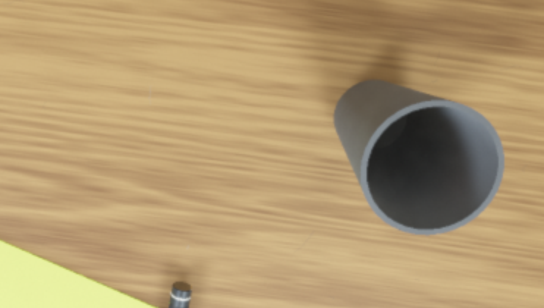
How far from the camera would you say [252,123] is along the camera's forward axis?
1.496ft

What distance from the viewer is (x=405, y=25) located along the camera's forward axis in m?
0.450

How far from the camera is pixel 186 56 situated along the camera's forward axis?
1.433ft

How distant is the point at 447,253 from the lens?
0.501 m

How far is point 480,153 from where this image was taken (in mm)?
378

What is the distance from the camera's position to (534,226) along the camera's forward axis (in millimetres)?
503

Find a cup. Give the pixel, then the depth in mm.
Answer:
(418, 156), 436 mm
